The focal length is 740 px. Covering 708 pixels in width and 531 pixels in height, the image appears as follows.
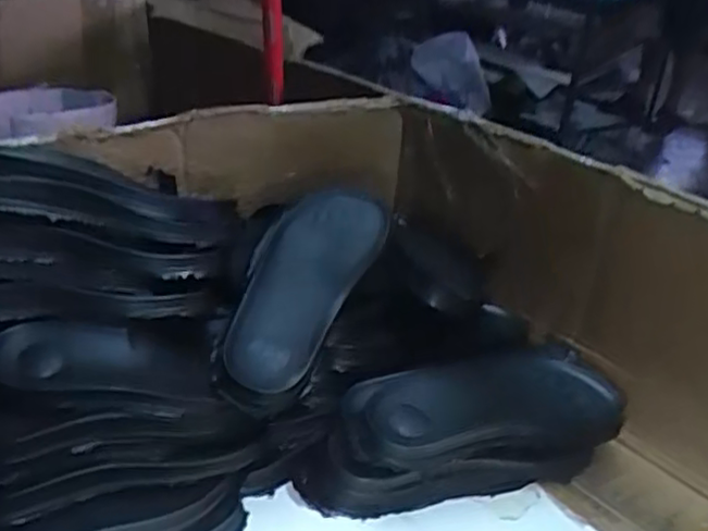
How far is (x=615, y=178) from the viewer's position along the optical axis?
62.1 cm

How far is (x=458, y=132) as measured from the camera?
0.720 meters

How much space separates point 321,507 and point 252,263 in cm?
21.1

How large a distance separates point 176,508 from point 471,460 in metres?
0.231

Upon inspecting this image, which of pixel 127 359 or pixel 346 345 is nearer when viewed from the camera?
pixel 127 359

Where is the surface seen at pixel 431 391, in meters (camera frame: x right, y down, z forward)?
(0.063, 0.104, 0.613)

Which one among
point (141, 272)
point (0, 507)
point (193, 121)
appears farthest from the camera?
point (193, 121)

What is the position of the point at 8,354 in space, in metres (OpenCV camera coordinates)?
(-0.261, 0.067, 0.540)

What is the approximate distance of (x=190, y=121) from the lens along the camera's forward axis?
70.9 centimetres

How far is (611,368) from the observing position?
0.681m

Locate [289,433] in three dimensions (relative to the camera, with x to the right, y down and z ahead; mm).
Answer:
(-54, 141, 614)

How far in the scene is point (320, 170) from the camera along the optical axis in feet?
2.579

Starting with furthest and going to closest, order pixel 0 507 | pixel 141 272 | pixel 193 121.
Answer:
pixel 193 121
pixel 141 272
pixel 0 507

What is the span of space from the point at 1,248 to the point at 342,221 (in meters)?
0.292

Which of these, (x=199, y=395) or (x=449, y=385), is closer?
(x=199, y=395)

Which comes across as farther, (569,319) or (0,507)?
(569,319)

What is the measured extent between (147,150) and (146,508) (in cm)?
35.4

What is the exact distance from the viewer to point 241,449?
1.826ft

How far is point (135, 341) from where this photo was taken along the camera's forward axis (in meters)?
0.561

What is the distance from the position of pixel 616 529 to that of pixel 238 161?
48.6cm

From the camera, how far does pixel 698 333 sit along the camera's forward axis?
24.05 inches

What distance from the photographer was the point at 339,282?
59.3 centimetres

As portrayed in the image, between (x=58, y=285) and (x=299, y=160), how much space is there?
303 millimetres
